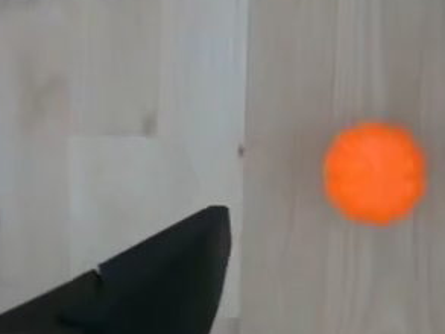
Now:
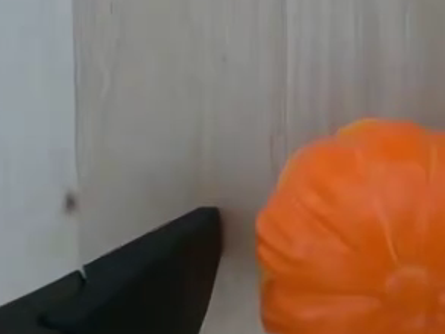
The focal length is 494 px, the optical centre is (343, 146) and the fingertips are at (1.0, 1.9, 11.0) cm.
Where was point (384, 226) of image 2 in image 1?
[374, 160]
